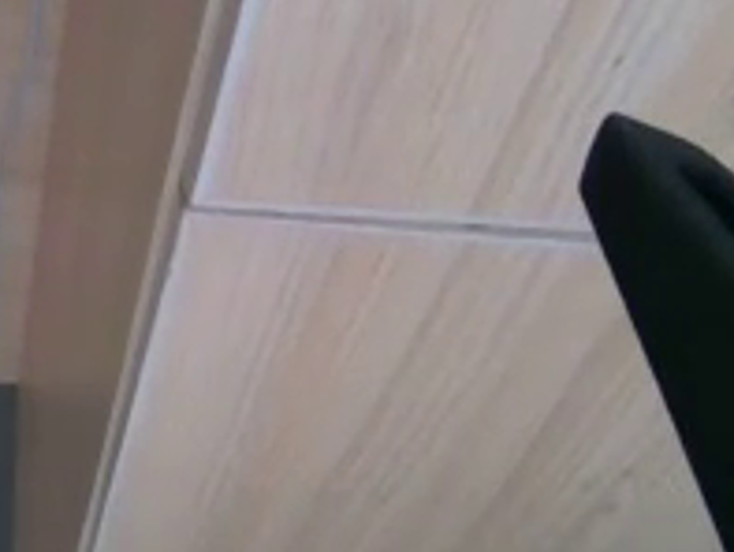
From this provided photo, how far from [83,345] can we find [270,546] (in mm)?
136

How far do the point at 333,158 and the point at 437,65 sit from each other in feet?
0.160

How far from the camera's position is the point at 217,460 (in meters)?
0.521

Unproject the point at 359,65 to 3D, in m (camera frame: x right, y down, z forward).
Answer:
(-0.004, -0.063, 0.385)

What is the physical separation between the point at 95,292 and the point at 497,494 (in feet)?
0.674

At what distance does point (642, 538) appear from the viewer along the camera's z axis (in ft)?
2.057

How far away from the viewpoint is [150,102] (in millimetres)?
456

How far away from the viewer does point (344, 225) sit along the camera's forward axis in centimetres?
43.7

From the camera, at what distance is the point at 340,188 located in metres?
0.431

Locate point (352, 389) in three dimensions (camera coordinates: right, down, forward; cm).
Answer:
(-0.9, 4.5, 50.2)

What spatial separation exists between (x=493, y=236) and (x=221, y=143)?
10.9 cm

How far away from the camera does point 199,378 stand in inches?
18.80

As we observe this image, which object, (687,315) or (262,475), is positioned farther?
(262,475)

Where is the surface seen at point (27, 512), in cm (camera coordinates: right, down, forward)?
(-26.4, 18.8, 93.8)

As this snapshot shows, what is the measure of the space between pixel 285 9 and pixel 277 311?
0.135m

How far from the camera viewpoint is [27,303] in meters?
1.093

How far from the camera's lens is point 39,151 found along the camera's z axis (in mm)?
984

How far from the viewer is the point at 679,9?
1.274ft

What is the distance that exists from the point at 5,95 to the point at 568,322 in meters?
0.584
